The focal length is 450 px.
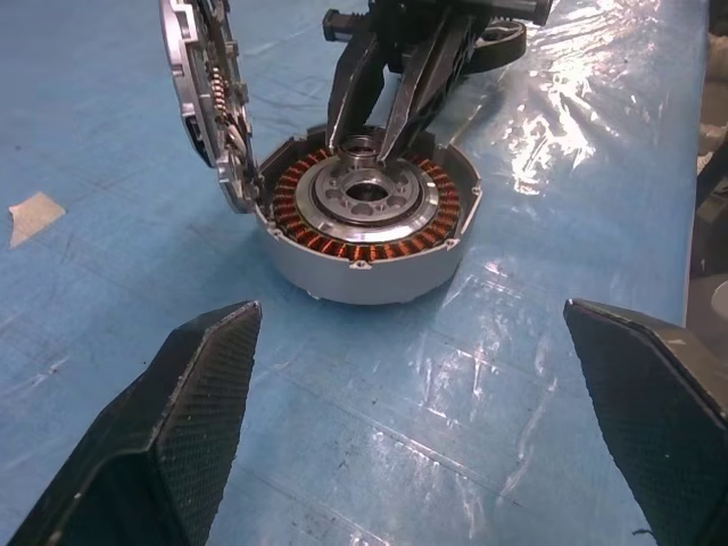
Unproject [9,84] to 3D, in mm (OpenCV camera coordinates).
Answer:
(-240, -129, 293)

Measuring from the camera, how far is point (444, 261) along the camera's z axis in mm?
168

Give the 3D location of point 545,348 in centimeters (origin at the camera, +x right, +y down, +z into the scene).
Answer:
(7.0, 2.9, 17.6)

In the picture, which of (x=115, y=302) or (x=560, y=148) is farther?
(x=560, y=148)

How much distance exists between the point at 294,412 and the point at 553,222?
0.511 ft

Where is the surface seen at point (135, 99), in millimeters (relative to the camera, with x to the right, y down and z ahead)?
(-150, -115, 284)

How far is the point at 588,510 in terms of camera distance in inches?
5.56

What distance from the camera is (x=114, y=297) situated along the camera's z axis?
0.18 m

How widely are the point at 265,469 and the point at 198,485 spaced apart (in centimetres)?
7.7

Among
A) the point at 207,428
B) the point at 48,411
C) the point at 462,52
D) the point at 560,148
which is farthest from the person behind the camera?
the point at 560,148

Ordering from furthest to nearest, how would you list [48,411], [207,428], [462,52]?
[462,52] > [48,411] > [207,428]

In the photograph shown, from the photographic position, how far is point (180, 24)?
103 millimetres

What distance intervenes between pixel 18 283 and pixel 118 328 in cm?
5.4

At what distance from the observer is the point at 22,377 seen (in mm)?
158

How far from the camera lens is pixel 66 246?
0.20 metres

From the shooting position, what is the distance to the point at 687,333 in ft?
0.24

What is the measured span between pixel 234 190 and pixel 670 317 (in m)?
0.18

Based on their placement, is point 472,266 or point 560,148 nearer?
point 472,266

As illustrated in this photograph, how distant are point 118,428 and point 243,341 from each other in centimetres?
3.5

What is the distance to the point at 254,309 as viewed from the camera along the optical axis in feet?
0.33

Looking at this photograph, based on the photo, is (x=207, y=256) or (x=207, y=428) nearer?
(x=207, y=428)

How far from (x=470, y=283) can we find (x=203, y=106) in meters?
0.13

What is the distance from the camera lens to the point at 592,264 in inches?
8.11
